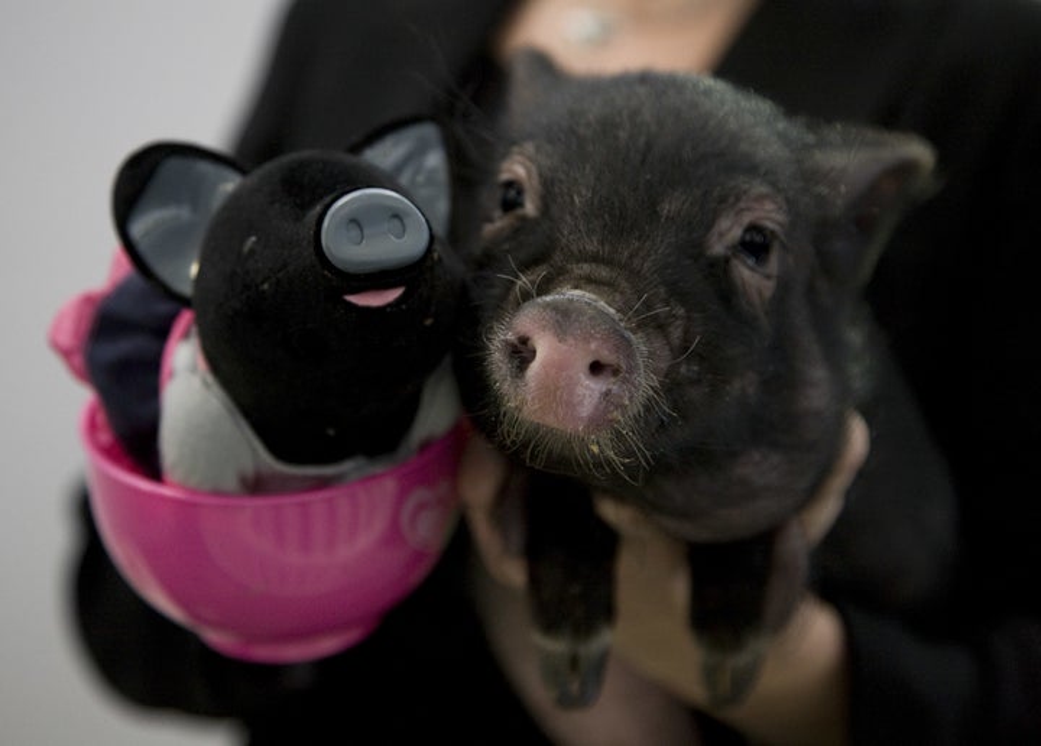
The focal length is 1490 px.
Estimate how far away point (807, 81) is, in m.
0.621
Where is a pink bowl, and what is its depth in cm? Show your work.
Pixel: (275, 548)
Edges: (104, 542), (437, 554)
Span in pixels = sqrt((437 - 104)^2 + (554 - 542)^2) = 333 px
Actual span ≈ 10.5 cm
Depth = focal length * actual span / span in pixels = 1490 * 10.5 / 333 = 47.0 cm
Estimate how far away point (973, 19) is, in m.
0.644
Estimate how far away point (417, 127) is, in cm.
47.1
